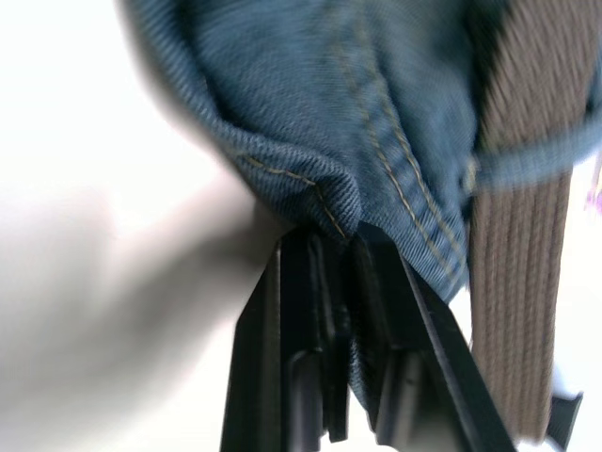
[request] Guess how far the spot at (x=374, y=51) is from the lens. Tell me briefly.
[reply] 90 mm.
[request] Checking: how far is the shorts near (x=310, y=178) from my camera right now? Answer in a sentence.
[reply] It's 78 mm away.
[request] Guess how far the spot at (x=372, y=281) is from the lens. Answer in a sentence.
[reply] It's 67 mm away.
